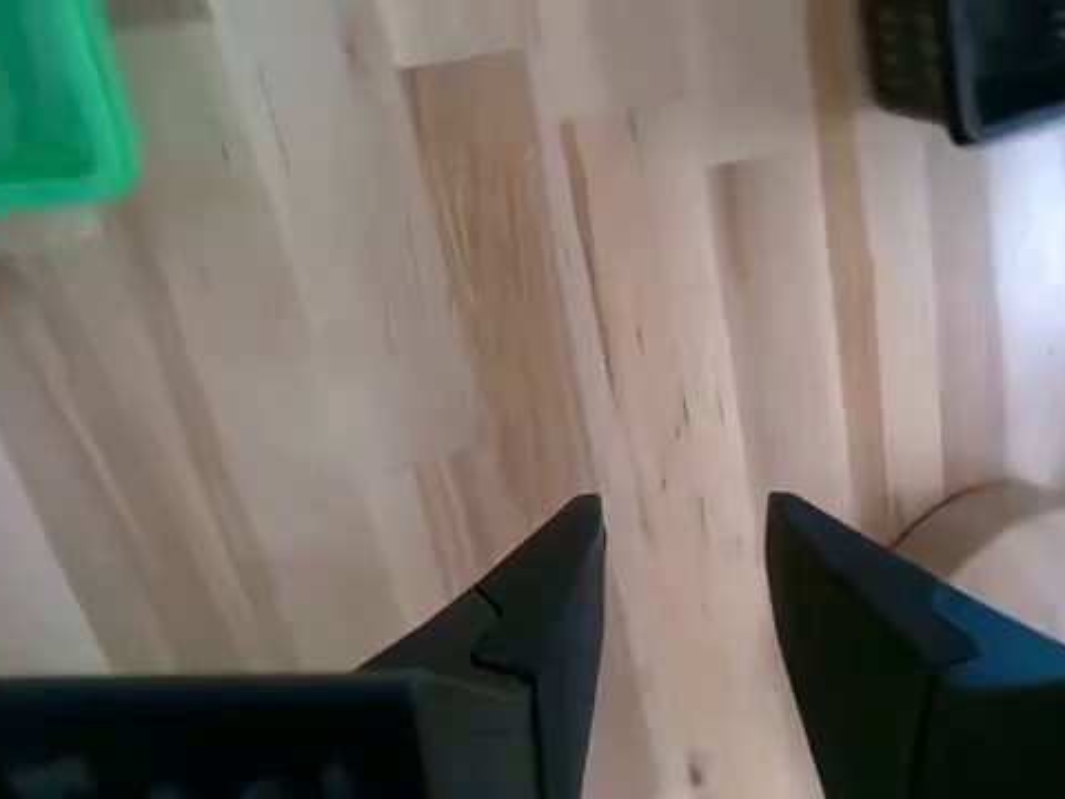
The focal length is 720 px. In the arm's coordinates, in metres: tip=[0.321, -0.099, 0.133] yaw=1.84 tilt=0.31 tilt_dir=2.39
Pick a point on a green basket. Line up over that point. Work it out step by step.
Green basket: pixel (18, 120)
Spot straight below the gripper: (541, 377)
Error right in the picture: about -0.115 m
Error up in the picture: about 0.067 m
Picture right, in the arm's axes = (cos(yaw), sin(yaw)) = (cos(1.84), sin(1.84)) = (-0.266, 0.964)
Picture up, in the arm's axes = (-sin(yaw), cos(yaw)) = (-0.964, -0.266)
Move = error right * picture right + error up * picture up = -0.115 * (-0.266, 0.964) + 0.067 * (-0.964, -0.266) = (-0.034, -0.129) m
Target = tip + move = (0.321, -0.099) + (-0.034, -0.129) = (0.287, -0.228) m
Distance to move = sqrt((-0.034)^2 + (-0.129)^2) = 0.133 m
Lined up before moving (within 0.02 m)? 0.133 >= 0.02, so no
